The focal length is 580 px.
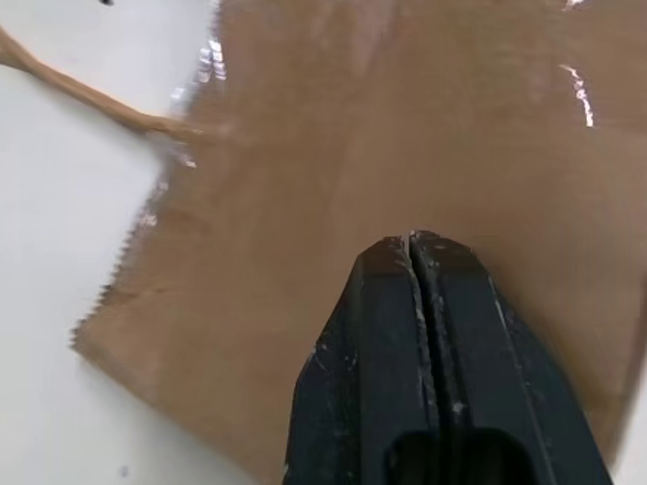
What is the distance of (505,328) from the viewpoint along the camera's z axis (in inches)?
2.70

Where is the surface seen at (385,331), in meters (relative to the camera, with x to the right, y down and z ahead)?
(0.007, 0.010, 0.068)

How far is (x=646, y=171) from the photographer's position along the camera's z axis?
0.291 ft

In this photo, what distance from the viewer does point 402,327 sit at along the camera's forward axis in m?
0.069

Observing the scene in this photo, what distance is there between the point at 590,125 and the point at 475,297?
0.040 metres

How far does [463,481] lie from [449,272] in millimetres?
25

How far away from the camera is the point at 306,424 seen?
2.51 inches

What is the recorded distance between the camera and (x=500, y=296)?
0.077 meters

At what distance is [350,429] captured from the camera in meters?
0.063

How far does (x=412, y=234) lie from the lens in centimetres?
8.9

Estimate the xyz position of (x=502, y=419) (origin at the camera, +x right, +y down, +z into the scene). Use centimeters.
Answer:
(1.8, 1.8, 6.0)

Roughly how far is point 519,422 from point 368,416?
16 millimetres

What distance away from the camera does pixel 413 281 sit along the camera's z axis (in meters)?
0.074

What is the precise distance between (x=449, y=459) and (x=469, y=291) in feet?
0.067

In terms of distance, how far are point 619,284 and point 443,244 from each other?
27 mm

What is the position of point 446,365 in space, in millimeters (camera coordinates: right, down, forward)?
(14, 13, 65)

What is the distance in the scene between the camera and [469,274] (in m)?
0.076
